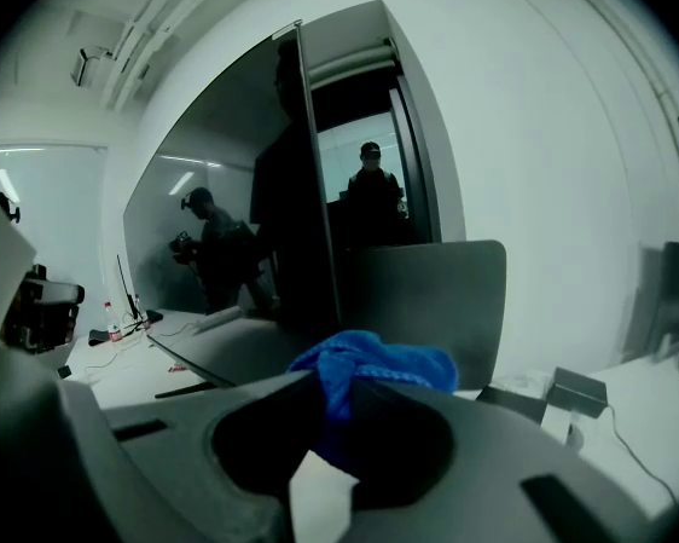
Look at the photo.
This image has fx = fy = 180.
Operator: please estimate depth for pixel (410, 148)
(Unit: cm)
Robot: Estimated at 52.8cm.
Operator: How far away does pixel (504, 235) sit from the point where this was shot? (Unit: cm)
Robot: Roughly 24.5cm.
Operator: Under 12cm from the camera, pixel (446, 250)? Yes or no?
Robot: no
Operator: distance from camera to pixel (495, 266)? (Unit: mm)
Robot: I'd say 200mm.
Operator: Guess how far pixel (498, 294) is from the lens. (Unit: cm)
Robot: Around 20.3cm.
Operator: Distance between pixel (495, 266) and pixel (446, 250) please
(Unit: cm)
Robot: About 7.2cm.
